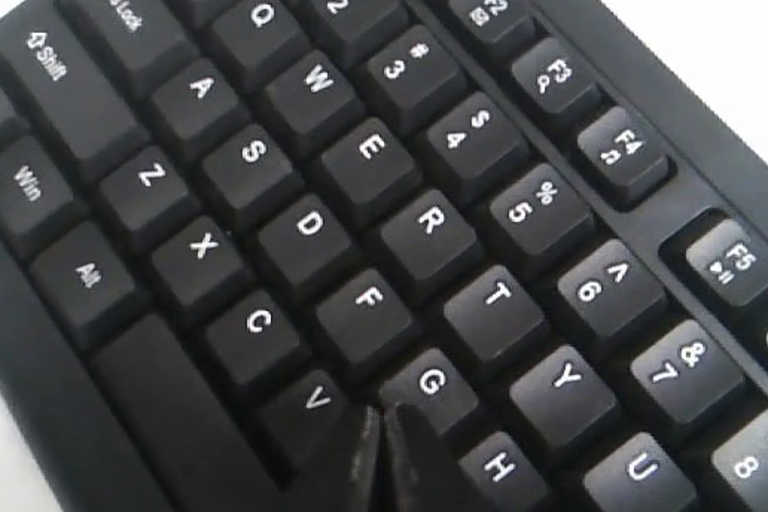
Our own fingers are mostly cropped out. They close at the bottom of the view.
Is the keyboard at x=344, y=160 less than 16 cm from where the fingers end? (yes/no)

yes

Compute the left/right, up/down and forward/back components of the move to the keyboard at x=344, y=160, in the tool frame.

left by 0.6 cm, up by 4.7 cm, forward by 4.3 cm

